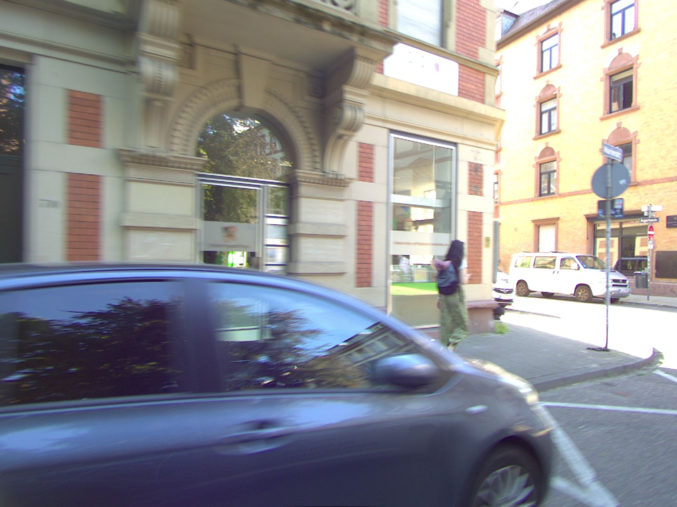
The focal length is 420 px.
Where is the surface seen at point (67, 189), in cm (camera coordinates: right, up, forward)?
(-309, 70, 474)

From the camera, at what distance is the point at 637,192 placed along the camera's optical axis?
18.5 metres

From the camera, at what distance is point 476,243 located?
26.9 ft

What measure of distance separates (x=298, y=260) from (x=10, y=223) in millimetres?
3452

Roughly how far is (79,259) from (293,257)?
9.01ft

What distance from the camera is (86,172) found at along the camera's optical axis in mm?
4845

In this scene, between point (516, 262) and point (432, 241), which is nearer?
point (432, 241)

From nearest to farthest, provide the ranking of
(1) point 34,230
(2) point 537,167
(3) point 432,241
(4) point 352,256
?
(1) point 34,230
(4) point 352,256
(3) point 432,241
(2) point 537,167

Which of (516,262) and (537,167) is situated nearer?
(516,262)

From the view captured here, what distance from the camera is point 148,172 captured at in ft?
16.7

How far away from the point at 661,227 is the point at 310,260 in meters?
18.1

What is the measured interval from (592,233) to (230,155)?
1909 cm

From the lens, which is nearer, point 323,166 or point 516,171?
point 323,166

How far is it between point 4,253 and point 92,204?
1055 mm

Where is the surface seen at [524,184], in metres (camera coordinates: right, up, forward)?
(10.67, 3.83, 23.96)

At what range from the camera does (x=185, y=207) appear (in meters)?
5.34

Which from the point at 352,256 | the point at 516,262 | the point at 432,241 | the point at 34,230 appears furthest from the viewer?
the point at 516,262

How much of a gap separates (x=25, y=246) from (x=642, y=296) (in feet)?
64.7

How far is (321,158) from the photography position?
246 inches

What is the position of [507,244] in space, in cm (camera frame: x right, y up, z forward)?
(1014, 50, 2498)

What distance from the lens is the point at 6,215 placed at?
15.3 feet

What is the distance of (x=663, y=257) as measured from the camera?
1751 cm

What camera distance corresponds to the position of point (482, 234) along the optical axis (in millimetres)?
8318
